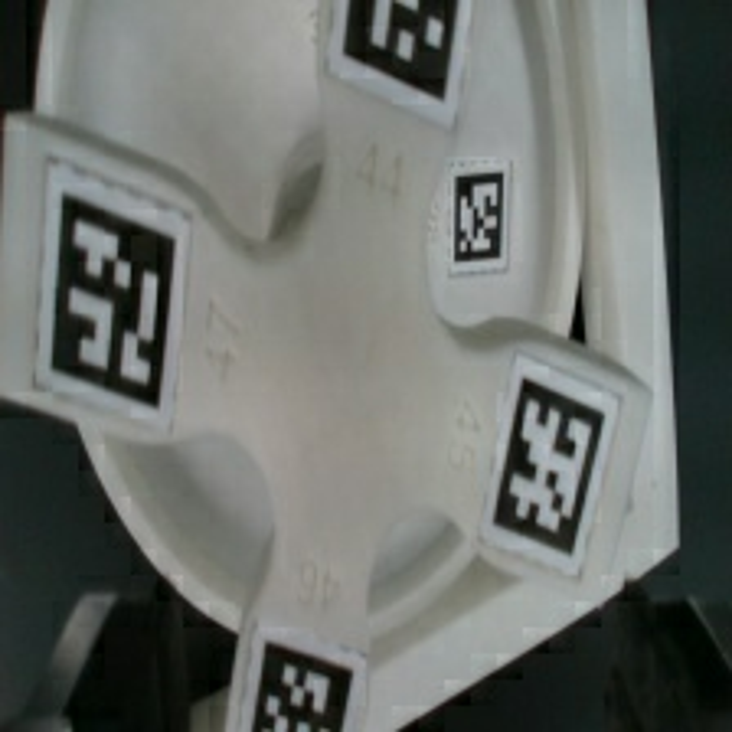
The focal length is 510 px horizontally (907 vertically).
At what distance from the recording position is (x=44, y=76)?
0.173 m

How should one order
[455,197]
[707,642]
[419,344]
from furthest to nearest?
[455,197] > [419,344] > [707,642]

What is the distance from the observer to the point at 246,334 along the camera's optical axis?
0.101 m

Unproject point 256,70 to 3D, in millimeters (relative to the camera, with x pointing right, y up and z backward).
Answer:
(-43, 61, -193)

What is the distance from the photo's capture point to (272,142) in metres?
0.198

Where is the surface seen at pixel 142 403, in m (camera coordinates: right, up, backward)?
(-0.045, -0.005, -0.101)

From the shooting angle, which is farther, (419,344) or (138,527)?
(138,527)

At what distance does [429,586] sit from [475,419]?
0.125 metres

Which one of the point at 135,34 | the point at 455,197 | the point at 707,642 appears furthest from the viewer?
the point at 455,197

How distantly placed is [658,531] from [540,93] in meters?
0.116

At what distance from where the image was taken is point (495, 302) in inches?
8.66

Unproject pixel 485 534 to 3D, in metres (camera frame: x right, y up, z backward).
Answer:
(0.025, -0.021, -0.113)

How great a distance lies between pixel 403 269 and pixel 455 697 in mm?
188

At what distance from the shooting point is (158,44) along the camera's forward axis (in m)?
0.187

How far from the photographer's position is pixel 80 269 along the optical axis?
0.316 ft

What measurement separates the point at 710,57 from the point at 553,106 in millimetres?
74

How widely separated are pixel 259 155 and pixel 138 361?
108 mm

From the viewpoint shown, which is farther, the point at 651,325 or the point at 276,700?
the point at 651,325

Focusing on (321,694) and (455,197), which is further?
(455,197)

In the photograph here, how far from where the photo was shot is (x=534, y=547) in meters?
0.115

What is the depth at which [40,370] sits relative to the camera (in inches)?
3.87

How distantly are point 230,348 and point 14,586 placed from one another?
0.179 meters

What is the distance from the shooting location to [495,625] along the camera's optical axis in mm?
215
